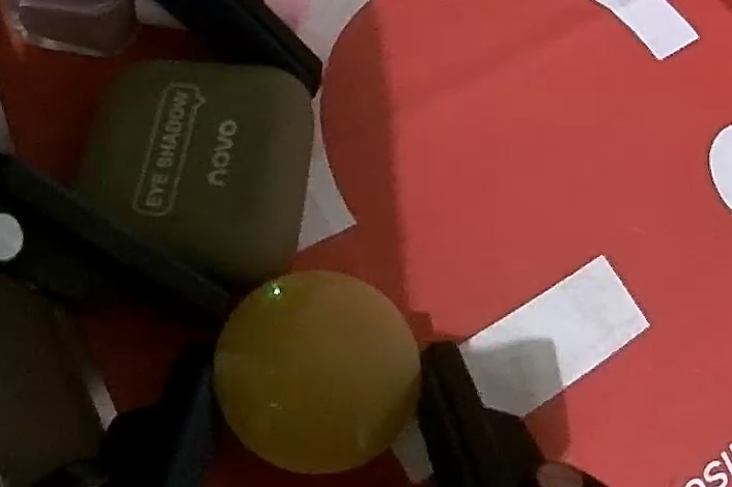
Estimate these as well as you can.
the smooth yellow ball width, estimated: 0.037m.
